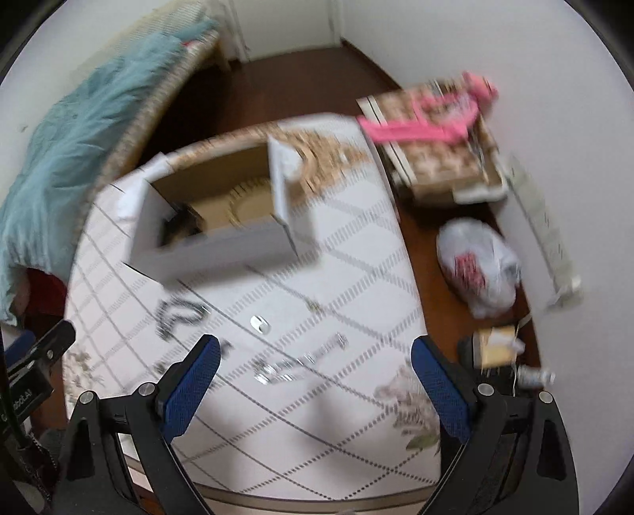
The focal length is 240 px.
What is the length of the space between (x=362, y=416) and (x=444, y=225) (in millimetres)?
736

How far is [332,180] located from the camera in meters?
0.296

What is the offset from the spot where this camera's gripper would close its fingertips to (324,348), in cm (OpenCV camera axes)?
(0.8, 3.8, 9.4)

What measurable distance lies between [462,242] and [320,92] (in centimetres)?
117.3

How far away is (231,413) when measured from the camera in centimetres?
20.4

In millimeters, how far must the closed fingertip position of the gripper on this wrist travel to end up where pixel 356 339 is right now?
105

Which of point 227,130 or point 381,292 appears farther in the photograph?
point 227,130

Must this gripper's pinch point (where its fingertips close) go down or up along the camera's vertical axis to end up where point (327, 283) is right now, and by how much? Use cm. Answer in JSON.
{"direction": "up", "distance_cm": 2.3}

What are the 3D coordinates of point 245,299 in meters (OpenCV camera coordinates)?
(-0.073, 0.031, 0.249)

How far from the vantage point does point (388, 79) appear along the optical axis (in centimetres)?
108.6

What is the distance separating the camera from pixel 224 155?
251mm

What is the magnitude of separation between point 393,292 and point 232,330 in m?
0.170

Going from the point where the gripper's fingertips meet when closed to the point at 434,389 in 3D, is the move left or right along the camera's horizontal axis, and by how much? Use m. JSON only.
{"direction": "right", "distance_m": 0.048}

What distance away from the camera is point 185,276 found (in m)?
0.261

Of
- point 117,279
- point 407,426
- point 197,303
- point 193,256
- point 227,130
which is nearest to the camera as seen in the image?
point 407,426

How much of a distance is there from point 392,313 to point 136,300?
1.041 feet

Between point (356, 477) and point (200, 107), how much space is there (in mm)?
1885

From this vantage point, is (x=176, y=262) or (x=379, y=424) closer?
(x=379, y=424)

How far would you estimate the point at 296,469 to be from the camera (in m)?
0.178

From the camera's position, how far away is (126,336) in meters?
0.244

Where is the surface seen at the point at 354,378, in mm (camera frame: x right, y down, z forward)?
(36, 101, 209)

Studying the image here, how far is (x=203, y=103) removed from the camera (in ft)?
4.185

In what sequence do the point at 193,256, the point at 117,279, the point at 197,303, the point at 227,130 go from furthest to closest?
the point at 227,130
the point at 117,279
the point at 197,303
the point at 193,256

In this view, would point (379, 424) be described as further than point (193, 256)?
No

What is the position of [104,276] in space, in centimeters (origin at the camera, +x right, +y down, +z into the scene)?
(-33.8, 1.1, 28.4)

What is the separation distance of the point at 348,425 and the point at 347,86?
1.595 m

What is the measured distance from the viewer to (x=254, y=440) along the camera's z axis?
0.631 ft
